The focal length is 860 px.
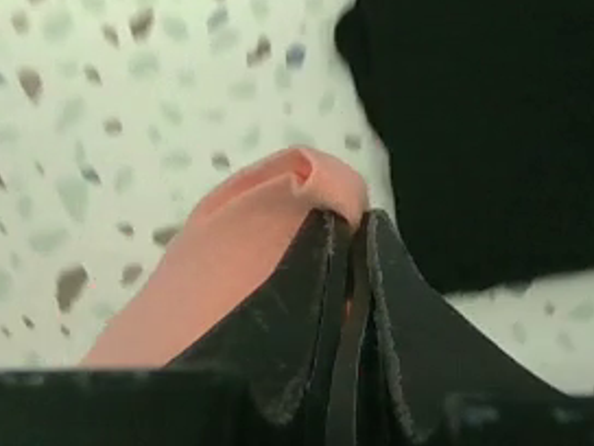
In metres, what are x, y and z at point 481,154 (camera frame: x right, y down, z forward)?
(0.109, -0.041, 0.500)

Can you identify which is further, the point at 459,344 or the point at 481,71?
the point at 481,71

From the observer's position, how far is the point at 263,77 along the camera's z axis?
0.524 meters

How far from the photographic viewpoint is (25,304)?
18.66 inches

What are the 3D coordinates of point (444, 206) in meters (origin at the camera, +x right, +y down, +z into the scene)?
(0.085, -0.010, 0.491)

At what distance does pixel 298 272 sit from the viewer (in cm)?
11.3

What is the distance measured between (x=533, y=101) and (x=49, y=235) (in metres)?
0.292

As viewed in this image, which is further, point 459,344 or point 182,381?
point 459,344

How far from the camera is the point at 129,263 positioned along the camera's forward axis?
48.5 centimetres

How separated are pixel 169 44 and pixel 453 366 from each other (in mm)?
468

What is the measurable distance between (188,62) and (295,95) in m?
0.068

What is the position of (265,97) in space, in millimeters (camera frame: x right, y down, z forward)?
(-19, -77, 520)

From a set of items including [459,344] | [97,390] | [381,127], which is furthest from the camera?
[381,127]

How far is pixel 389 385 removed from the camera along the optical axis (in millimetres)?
78

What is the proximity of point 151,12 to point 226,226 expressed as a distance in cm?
39.2

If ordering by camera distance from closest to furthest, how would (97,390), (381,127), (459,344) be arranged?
(97,390)
(459,344)
(381,127)

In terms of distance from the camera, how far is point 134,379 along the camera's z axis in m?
0.036

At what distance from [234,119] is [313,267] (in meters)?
0.408

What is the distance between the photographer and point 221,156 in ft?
1.662

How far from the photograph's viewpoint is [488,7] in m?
0.526

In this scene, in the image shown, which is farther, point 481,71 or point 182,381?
point 481,71

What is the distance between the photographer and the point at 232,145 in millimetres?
509

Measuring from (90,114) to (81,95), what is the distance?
1.4cm
